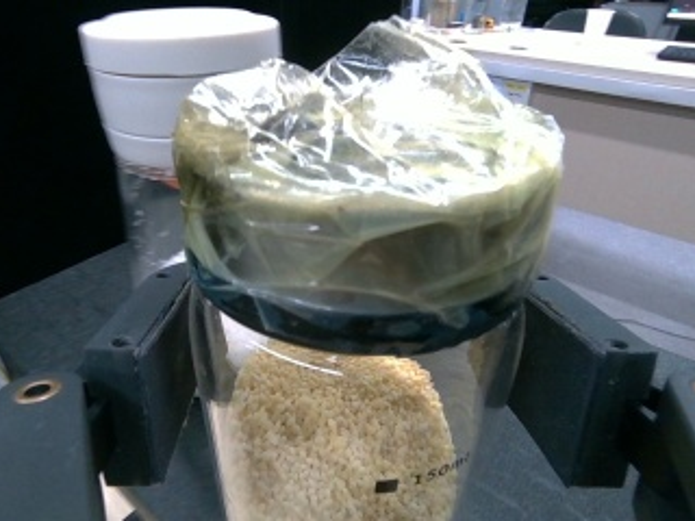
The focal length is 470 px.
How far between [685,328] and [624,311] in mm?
166

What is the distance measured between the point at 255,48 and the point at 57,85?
848 millimetres

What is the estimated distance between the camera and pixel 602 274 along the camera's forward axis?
180.6 centimetres

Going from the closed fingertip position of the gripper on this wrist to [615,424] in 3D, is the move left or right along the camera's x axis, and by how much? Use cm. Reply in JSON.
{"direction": "right", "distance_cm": 4.1}

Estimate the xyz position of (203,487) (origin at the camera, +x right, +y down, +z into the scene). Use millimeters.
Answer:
(-50, 79, 159)

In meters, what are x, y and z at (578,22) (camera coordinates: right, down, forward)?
(0.924, -0.958, 1.985)

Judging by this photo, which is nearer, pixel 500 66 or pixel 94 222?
pixel 94 222

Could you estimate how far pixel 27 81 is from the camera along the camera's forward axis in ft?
2.437

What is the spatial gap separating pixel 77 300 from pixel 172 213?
5.18 inches

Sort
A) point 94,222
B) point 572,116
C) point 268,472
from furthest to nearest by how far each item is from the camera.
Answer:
point 572,116 > point 94,222 > point 268,472

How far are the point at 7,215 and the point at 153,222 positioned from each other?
874 millimetres

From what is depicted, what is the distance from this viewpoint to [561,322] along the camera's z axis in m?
0.077

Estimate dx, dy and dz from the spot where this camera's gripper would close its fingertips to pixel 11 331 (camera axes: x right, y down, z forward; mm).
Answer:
(-163, 28, 104)

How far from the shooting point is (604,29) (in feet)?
5.256

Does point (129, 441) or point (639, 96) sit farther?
point (639, 96)

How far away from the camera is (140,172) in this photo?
14.1cm

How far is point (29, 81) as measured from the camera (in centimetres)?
74.6

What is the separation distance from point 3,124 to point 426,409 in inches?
37.10

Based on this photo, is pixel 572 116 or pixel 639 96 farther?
pixel 572 116

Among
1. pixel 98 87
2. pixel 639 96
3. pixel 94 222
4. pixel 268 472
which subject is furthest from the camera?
pixel 639 96

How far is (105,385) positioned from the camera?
6.4 cm

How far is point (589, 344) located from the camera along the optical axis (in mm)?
72

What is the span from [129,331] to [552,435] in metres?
0.069

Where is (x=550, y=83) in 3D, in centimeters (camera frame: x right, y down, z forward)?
(57.1, -50.3, 139.3)

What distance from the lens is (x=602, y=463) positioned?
7.5 cm

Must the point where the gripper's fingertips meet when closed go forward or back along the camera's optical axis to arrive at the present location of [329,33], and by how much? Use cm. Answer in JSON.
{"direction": "forward", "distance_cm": 118.4}

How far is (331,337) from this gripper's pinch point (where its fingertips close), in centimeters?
6.5
